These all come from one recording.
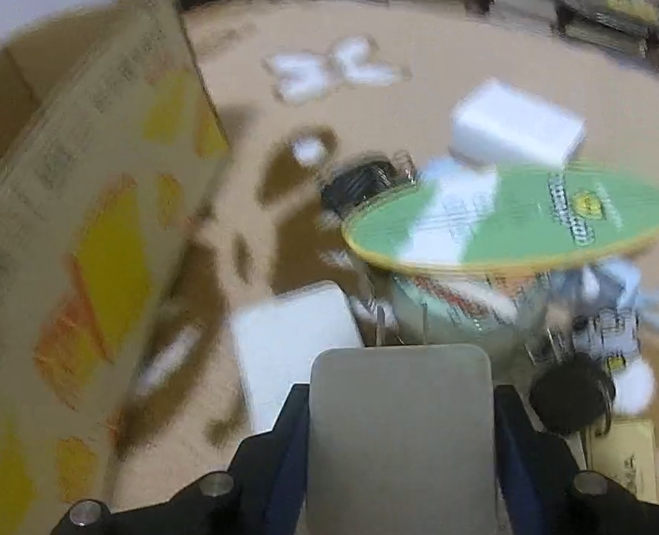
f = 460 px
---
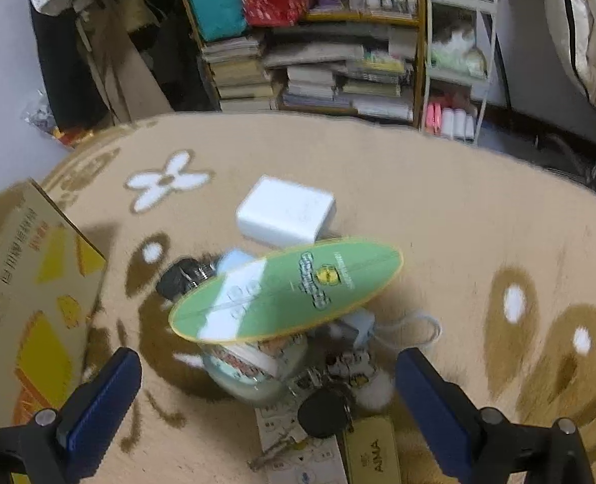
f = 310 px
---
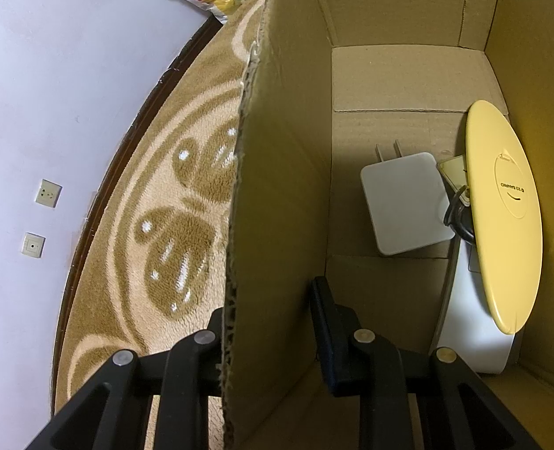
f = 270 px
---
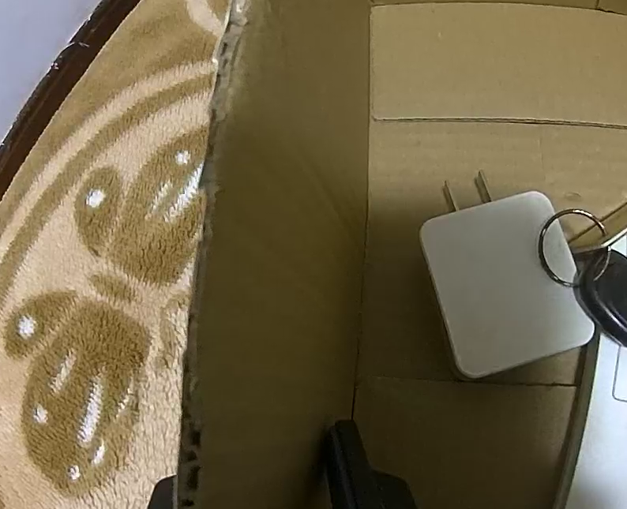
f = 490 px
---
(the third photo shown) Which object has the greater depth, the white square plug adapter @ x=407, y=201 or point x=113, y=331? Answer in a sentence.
Point x=113, y=331 is the farther one.
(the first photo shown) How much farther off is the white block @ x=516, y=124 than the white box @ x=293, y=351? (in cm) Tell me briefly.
Something like 3.8 cm.
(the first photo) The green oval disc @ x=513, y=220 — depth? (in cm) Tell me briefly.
Looks like 16.9 cm.
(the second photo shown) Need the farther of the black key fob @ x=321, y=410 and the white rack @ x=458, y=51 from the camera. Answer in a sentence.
I think the white rack.
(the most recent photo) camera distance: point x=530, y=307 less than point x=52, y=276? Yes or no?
yes
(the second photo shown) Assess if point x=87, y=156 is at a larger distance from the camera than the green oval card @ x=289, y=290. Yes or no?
yes
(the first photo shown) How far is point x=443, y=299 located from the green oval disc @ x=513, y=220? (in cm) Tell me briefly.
4.5 cm or so.
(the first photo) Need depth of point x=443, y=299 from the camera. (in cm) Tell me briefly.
15.8 cm from the camera.
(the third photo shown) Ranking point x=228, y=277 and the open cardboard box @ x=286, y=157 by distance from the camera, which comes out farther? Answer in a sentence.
I'd go with the open cardboard box @ x=286, y=157.
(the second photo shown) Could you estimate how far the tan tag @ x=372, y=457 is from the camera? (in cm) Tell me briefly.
About 14.3 cm.
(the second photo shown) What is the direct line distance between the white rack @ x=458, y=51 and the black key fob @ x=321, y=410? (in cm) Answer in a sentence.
My estimate is 93.6 cm.
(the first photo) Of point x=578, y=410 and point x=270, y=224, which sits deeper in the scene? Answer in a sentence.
Point x=270, y=224 is the farther one.
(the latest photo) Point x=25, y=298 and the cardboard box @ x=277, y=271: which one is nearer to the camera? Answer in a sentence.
The nearer one is the cardboard box @ x=277, y=271.
